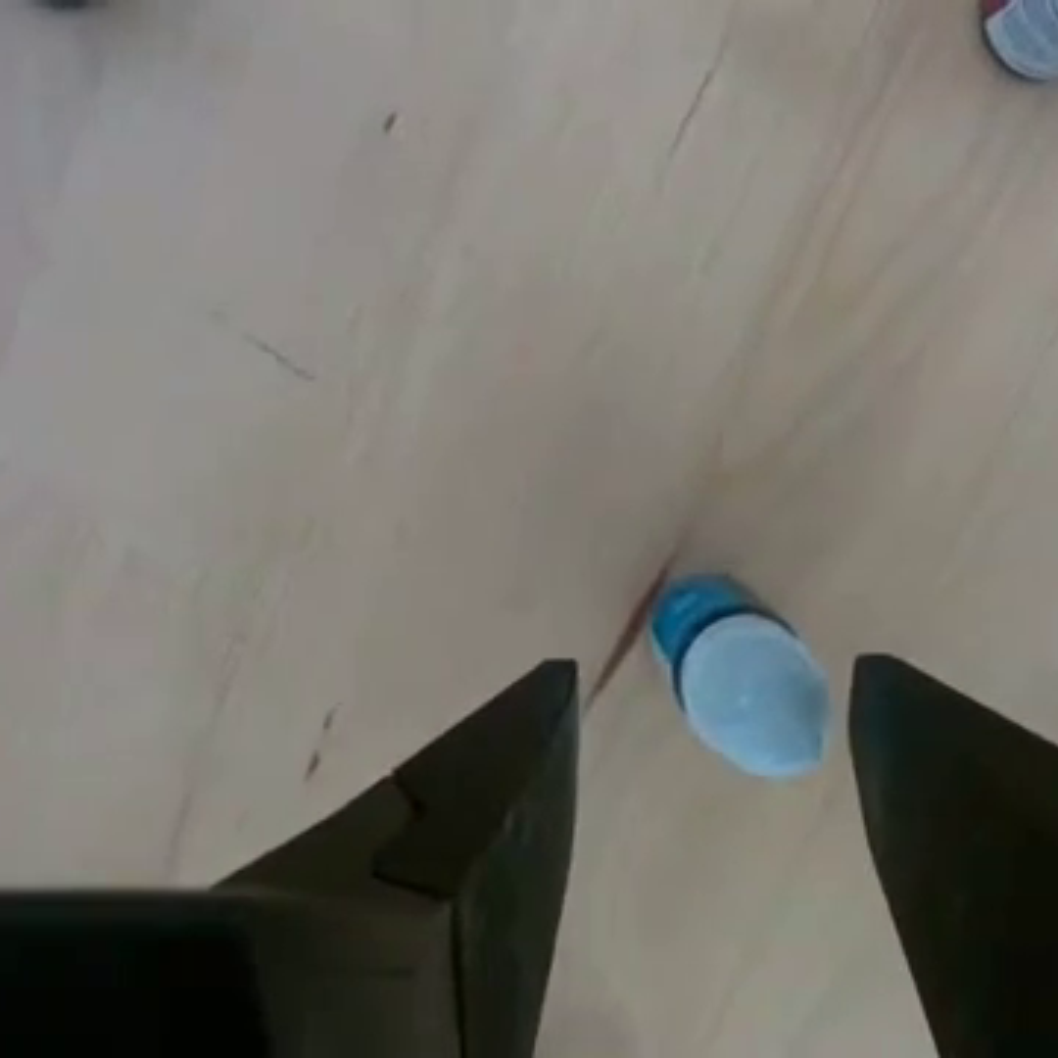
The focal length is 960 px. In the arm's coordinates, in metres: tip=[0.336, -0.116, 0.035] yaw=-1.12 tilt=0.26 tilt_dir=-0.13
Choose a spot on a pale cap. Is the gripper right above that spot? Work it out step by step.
Pale cap: at (736, 680)
Spot straight below the gripper: (725, 705)
Offset right in the picture ≈ 0.001 m
Offset up in the picture ≈ 0.004 m
Picture right, in the arm's axes = (cos(yaw), sin(yaw)) = (cos(-1.12), sin(-1.12)) = (0.436, -0.900)
Picture up, in the arm's axes = (-sin(yaw), cos(yaw)) = (0.900, 0.436)
Move = offset right × picture right + offset up × picture up = 0.001 × (0.436, -0.900) + 0.004 × (0.900, 0.436) = (0.004, 0.001) m
New position = tip + move = (0.336, -0.116) + (0.004, 0.001) = (0.340, -0.115) m
Distance to move = √(0.004² + 0.001²) = 0.004 m
Lined up (within 0.02 m)? 0.004 < 0.02, so yes
